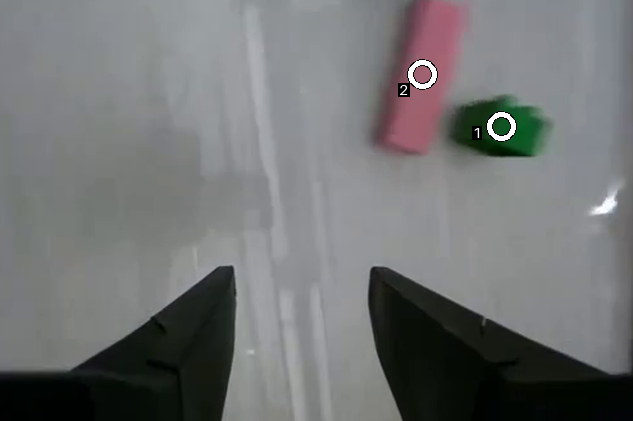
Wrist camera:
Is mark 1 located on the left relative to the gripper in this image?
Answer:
No.
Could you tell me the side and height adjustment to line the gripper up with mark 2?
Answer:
Right by 73 millimetres and up by 52 millimetres.
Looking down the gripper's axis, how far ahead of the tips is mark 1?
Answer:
Roughly 112 millimetres.
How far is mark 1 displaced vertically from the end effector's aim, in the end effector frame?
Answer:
Up by 28 millimetres.
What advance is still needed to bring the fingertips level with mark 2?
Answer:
Roughly 129 millimetres.
